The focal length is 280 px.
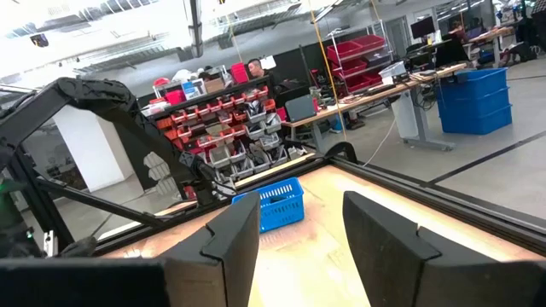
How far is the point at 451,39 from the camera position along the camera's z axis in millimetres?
4591

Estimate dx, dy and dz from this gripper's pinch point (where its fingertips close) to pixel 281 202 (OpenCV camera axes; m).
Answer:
(0.003, 0.072, 0.418)

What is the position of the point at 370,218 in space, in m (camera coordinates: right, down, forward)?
(0.028, 0.018, 0.080)

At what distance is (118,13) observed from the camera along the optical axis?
3504 millimetres

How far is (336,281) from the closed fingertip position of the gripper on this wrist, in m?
0.298

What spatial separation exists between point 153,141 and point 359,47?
497.4 cm

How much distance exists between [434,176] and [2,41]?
508.5 centimetres

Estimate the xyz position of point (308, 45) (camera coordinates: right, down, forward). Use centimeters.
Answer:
(61.6, -195.2, 489.2)

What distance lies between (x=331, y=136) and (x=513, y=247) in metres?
3.762

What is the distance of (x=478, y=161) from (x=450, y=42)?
3.234 m

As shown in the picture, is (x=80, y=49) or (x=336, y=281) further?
(x=80, y=49)

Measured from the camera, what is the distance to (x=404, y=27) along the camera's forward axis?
16.066 feet

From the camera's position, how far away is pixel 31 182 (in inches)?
24.92

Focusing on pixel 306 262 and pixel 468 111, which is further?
pixel 468 111

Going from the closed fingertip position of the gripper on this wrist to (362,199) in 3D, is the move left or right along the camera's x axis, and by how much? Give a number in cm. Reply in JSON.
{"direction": "right", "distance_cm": 2.0}

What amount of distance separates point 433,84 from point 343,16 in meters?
2.581

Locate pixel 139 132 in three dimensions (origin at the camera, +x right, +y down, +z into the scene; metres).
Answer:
(-0.301, -0.051, 0.615)

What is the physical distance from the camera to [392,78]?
8.939 ft

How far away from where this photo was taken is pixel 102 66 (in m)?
4.596

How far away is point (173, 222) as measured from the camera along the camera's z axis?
0.733 m

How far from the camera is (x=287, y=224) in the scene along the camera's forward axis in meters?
0.547

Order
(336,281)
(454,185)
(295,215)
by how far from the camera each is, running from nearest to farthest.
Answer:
(336,281), (295,215), (454,185)

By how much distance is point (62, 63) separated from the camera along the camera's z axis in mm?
4222

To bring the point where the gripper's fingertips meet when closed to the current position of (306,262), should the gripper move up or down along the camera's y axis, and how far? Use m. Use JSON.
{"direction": "down", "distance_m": 0.144}

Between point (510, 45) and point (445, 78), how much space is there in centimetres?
320.0

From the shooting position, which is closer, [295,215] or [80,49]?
[295,215]

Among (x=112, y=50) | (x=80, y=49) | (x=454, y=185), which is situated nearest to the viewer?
(x=454, y=185)
